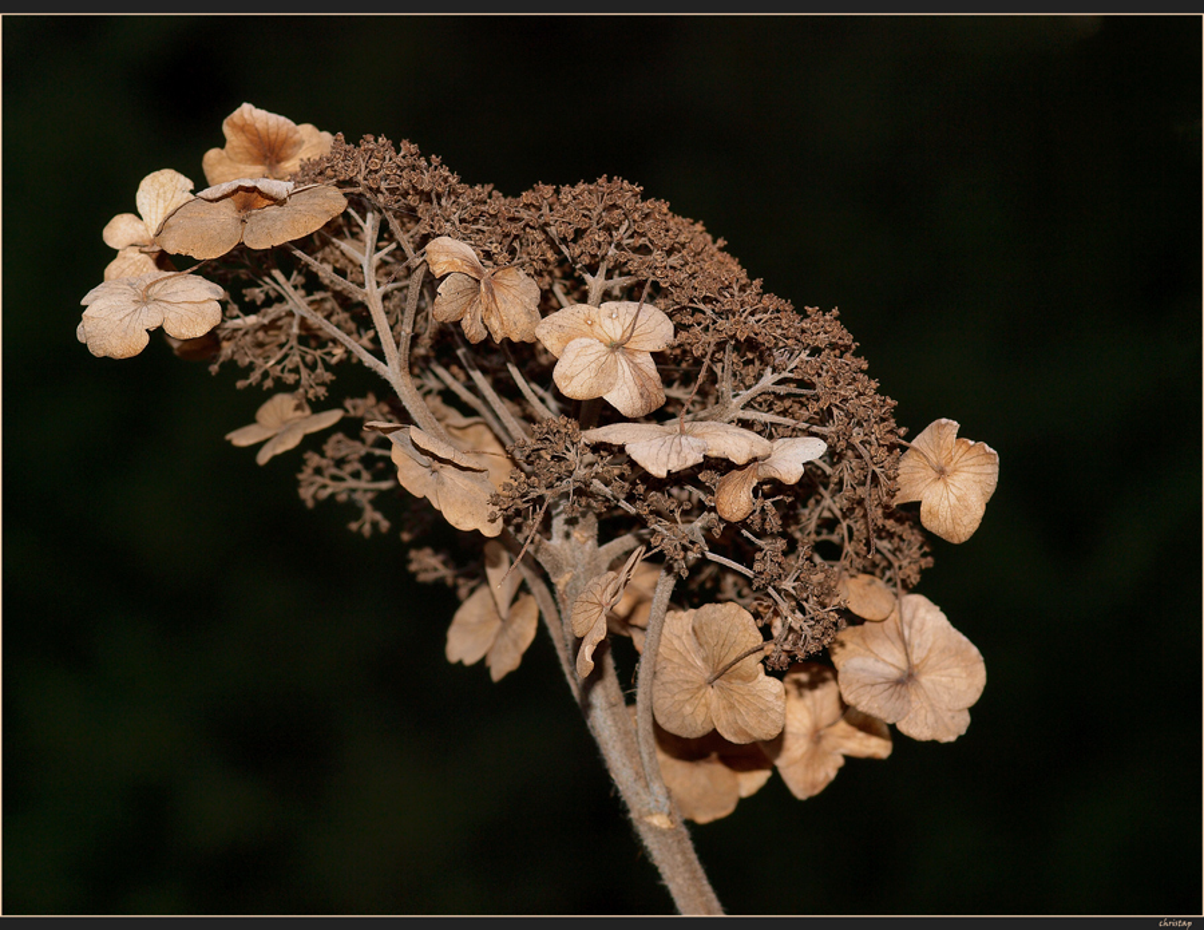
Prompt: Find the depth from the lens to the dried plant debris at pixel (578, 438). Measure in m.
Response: 0.247 m.

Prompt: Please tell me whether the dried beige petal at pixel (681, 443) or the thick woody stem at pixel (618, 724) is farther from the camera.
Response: The thick woody stem.

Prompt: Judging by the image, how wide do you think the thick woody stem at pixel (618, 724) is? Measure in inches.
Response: 0.3 in.

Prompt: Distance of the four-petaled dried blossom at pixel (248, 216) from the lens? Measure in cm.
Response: 24.9 cm.

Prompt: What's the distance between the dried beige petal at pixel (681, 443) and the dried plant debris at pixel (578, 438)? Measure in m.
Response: 0.021 m.

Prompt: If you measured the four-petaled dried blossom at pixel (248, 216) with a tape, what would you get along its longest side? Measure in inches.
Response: 1.2 in.

